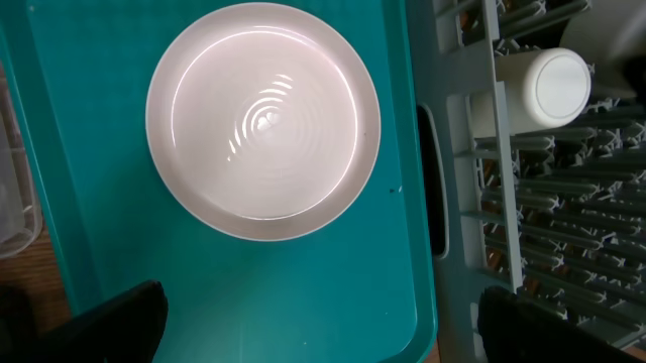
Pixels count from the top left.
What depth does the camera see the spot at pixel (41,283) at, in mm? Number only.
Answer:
236
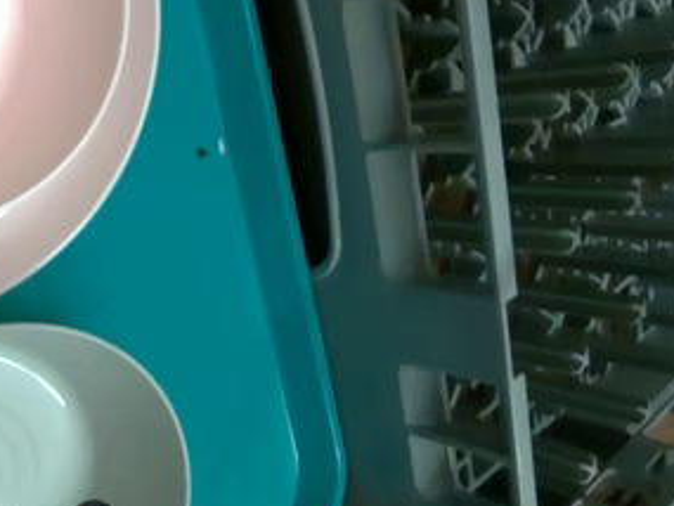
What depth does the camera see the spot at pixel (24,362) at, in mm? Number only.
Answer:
232
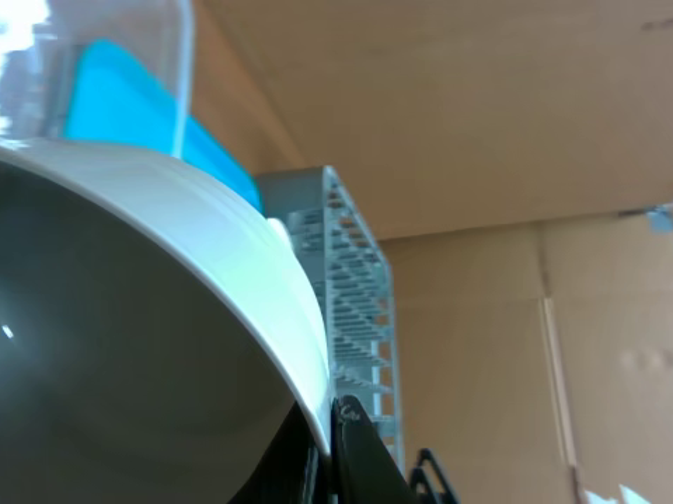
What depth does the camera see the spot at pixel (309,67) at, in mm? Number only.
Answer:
646
